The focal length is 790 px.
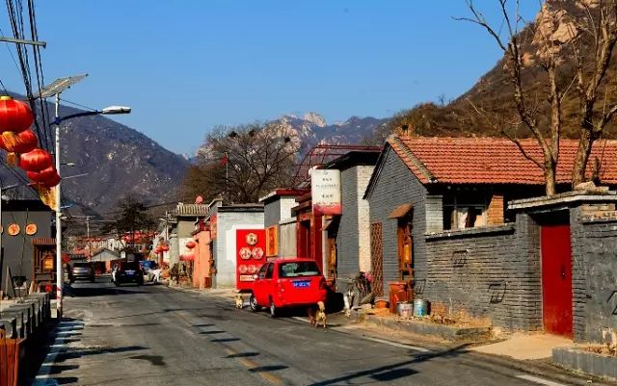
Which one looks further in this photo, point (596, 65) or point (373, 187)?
point (373, 187)

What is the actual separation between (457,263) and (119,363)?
28.2 ft

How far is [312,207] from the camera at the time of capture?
1192 inches

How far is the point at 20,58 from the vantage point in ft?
50.8

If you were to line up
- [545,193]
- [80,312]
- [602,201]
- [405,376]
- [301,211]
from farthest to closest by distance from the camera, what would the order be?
1. [301,211]
2. [80,312]
3. [545,193]
4. [602,201]
5. [405,376]

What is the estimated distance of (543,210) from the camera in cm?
1502

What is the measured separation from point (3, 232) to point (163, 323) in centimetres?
2116

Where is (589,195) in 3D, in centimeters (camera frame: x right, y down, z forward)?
(489, 5, 1367)

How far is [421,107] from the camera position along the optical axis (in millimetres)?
71875

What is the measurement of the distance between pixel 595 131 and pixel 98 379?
12.6m

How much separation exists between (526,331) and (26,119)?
10.1 m

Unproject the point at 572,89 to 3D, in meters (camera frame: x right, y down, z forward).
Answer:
(21.34, -8.43, 63.62)

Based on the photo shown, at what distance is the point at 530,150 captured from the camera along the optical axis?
2503cm

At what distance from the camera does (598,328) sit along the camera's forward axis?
12.8 m

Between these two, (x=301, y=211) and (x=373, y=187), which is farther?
(x=301, y=211)

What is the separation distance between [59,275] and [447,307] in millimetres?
15513

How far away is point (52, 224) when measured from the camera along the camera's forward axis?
4369 cm

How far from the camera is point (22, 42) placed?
44.3 feet

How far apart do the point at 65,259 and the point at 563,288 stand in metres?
42.0

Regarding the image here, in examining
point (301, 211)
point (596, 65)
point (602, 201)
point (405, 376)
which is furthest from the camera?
point (301, 211)

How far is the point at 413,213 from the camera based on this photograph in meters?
22.7

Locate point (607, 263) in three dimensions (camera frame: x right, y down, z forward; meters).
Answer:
(4.90, 1.15, 12.88)

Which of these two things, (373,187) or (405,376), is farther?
(373,187)
